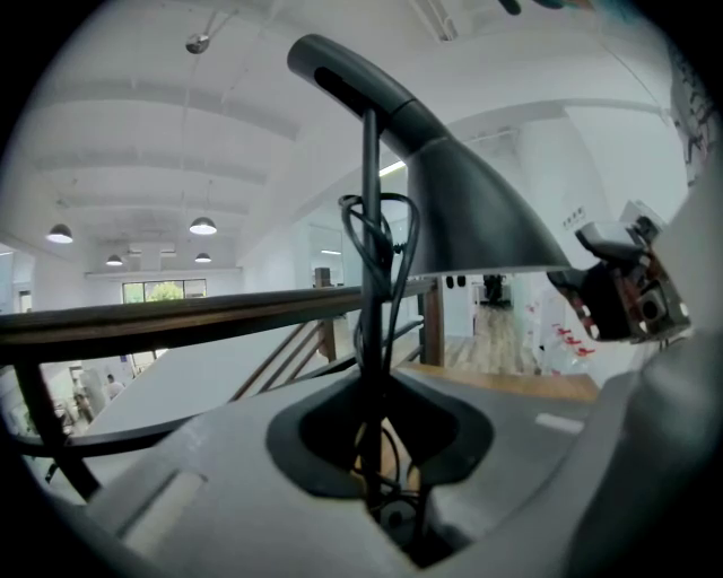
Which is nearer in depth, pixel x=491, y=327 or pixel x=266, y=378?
pixel x=266, y=378

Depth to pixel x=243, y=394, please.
1.21 metres

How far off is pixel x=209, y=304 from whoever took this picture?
0.24 metres

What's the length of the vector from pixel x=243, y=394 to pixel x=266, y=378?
0.28 metres

